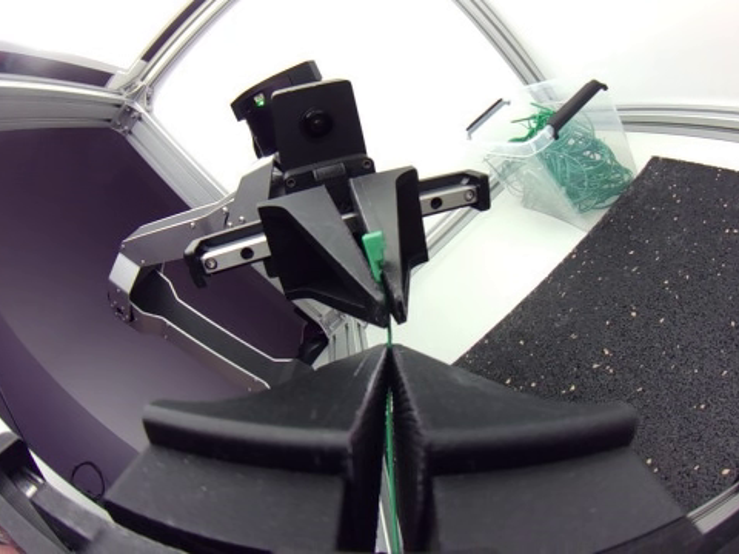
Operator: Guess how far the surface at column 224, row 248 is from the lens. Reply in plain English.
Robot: I'd estimate 167mm.
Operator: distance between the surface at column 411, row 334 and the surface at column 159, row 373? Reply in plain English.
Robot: Close to 1364mm.
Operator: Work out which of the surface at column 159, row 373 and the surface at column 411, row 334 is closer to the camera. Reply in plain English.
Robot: That would be the surface at column 411, row 334.
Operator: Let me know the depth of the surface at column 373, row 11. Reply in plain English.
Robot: Looks like 608mm.
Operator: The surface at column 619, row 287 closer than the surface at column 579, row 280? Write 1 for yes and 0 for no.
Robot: 1
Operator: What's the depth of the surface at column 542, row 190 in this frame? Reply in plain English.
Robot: Roughly 458mm.
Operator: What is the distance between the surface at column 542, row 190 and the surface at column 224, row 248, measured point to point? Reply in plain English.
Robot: Around 453mm.
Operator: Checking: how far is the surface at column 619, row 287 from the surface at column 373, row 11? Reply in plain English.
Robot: Looks like 719mm.
